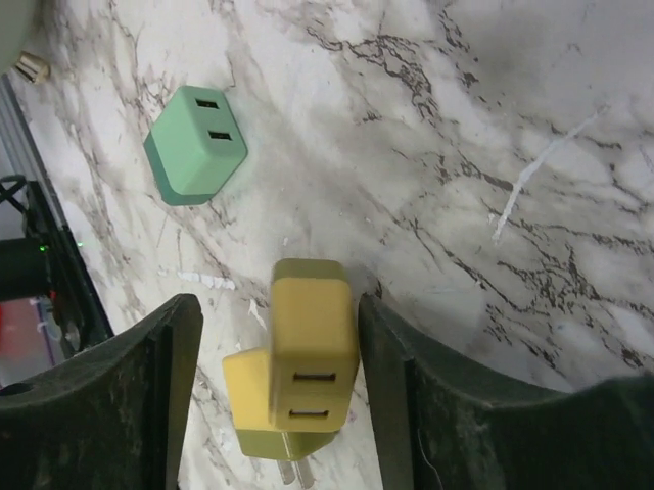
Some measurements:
Q1. How far is it from point (454, 401) over to point (381, 433)? Use centimetres.
A1. 5.6 cm

Q2. What's the camera depth reading for point (184, 397)? Use centimetres.
A2. 12.5 cm

Q3. what depth is point (454, 401) at
Use centimetres.
A3. 6.2 cm

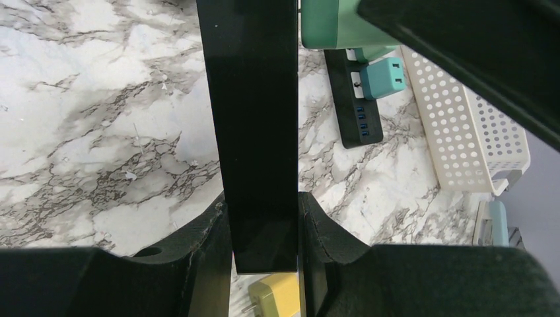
Q4. How far is it from point (56, 86) over to point (181, 141)? Use centimetres.
A4. 10.2 cm

Q5. What's the camera depth reading for point (181, 141)? Use centimetres.
A5. 26.7 cm

Q6. what depth is point (45, 127) at
Use centimetres.
A6. 21.2 cm

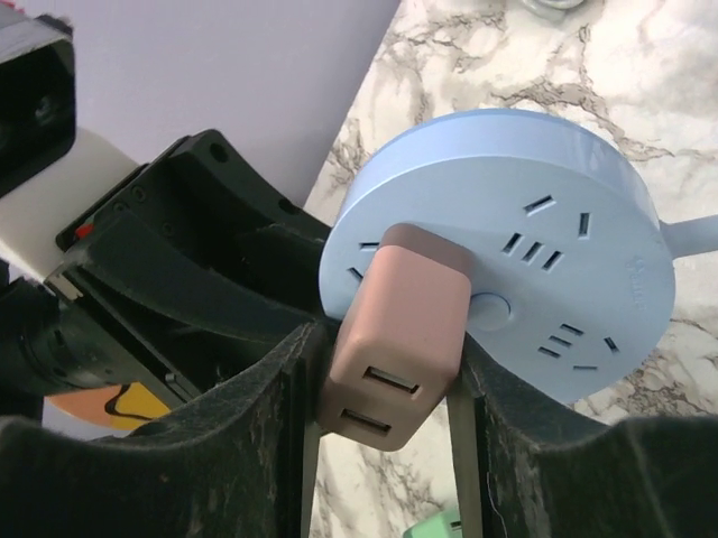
Q7. How far is it from point (270, 500) over to point (199, 416)? Use centimetres.
A7. 1.9 cm

Q8. What's the camera depth reading for point (376, 373)? Use centimetres.
A8. 11.3 cm

Q9. what depth is point (199, 416) at
Use centimetres.
A9. 8.0 cm

